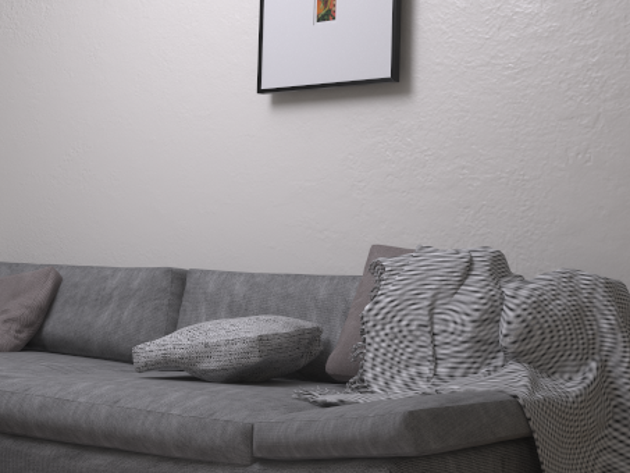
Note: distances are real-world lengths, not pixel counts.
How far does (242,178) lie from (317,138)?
36cm

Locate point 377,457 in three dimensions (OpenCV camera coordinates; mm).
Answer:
(123, 436, 2475)

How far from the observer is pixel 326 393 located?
3.01 m

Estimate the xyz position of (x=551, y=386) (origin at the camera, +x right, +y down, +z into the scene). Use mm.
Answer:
(547, 345, 2896)

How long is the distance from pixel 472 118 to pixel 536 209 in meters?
0.35

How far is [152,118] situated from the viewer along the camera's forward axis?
4594mm

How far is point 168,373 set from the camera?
11.8 ft

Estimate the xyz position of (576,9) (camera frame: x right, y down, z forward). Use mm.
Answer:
(740, -645, 3483)

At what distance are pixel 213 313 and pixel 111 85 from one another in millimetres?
1309

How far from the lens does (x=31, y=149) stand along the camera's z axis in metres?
5.06

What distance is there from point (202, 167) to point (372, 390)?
1577mm

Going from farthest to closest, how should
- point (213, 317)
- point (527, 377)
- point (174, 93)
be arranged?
point (174, 93), point (213, 317), point (527, 377)

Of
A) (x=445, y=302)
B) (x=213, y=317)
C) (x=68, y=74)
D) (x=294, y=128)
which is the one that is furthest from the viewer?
(x=68, y=74)

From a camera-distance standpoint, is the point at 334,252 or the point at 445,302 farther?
the point at 334,252

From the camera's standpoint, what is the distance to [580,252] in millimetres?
3455

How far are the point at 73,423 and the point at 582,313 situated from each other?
4.19ft

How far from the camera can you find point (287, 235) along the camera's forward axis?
13.6 feet

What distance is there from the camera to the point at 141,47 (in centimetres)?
465

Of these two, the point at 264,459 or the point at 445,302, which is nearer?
the point at 264,459

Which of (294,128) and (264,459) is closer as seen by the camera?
(264,459)

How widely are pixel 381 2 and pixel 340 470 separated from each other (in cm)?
180

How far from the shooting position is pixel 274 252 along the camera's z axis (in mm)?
4181

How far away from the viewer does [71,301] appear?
14.0 feet
